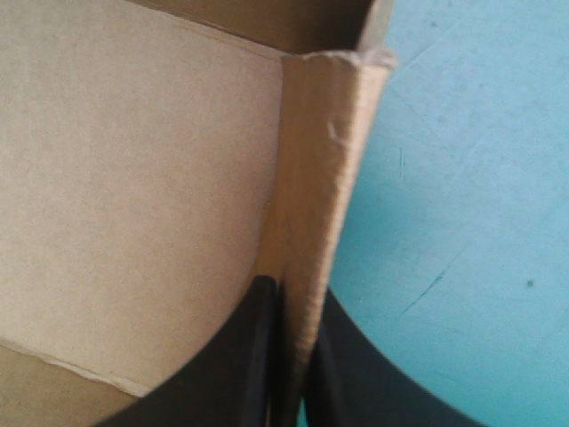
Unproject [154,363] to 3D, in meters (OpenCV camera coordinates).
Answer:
(-0.061, 0.081, 0.209)

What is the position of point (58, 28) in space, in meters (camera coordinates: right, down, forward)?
(-0.095, -0.069, 0.187)

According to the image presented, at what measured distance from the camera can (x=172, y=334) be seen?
0.206 meters

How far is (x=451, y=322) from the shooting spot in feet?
0.637

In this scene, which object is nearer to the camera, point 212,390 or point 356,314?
point 212,390

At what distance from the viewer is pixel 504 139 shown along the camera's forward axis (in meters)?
0.179

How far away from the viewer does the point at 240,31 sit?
0.179 m

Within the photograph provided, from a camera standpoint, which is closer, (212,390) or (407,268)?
(212,390)

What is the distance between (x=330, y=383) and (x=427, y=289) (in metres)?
0.134

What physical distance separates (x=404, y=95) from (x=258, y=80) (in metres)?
0.061

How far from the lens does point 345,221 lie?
192mm

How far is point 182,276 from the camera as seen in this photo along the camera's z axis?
20.1cm

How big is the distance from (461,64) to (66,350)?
0.219 meters

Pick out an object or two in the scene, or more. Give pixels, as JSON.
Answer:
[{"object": "wall", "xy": [324, 178]}]

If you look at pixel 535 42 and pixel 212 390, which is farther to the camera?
pixel 535 42

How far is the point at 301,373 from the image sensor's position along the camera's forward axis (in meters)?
0.091

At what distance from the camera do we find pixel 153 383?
0.693ft

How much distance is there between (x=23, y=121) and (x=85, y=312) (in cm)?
9.1
